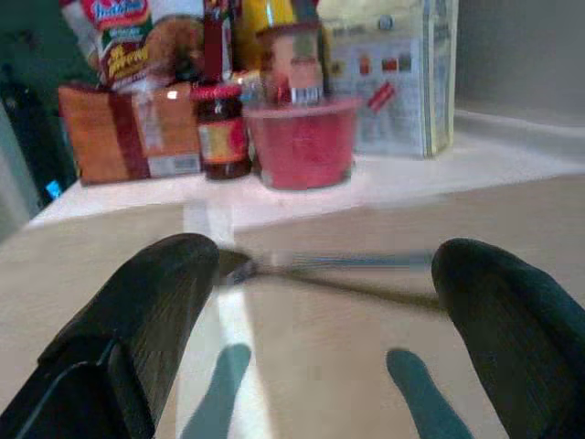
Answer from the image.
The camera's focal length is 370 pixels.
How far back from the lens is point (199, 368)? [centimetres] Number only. 17.3
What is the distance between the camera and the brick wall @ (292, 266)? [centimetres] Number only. not visible
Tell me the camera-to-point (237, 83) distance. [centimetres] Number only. 44.4
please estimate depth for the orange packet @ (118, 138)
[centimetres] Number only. 44.9
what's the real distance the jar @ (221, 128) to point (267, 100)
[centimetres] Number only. 6.1
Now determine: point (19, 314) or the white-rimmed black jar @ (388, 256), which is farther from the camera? white-rimmed black jar not visible
